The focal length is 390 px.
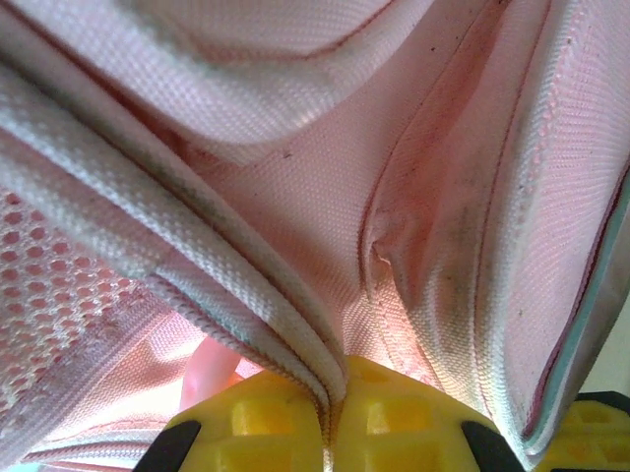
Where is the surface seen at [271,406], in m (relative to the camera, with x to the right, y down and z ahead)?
(-0.008, 0.034, 0.078)

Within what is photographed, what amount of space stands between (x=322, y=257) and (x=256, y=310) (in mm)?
38

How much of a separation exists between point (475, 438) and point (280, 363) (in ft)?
0.129

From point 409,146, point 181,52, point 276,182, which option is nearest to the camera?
point 181,52

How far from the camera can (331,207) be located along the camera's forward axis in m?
0.107

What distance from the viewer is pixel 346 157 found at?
107 mm

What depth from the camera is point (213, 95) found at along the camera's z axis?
7.0 centimetres

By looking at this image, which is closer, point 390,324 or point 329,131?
point 329,131

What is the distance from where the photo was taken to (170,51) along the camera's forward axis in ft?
0.207

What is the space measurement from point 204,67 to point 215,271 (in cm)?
3.7

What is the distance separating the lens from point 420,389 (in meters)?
0.082

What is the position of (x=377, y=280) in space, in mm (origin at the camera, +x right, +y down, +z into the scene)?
(20, 13, 119)

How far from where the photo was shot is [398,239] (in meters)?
0.116

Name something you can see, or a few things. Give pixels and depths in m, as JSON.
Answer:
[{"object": "backpack", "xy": [295, 176], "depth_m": 0.099}]

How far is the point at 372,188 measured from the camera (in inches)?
4.53

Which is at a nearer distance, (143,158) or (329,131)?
(143,158)

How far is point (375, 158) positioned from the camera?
114mm
